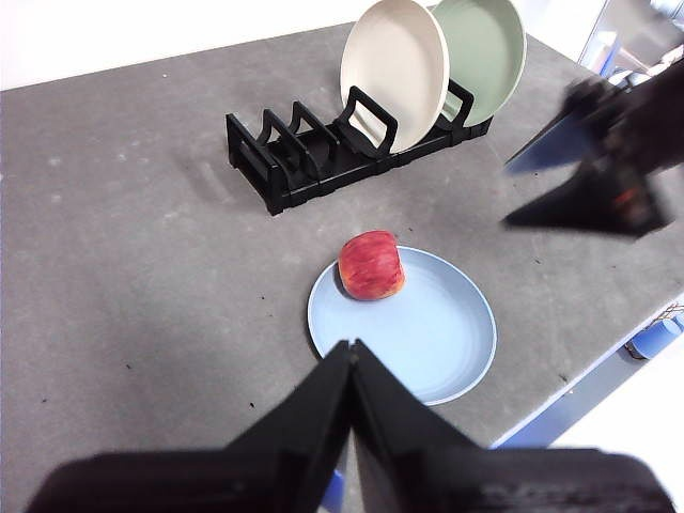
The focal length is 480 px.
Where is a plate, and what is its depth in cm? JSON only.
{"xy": [428, 331], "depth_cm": 51.8}
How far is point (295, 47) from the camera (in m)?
0.898
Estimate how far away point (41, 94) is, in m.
0.719
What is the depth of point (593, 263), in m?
0.614
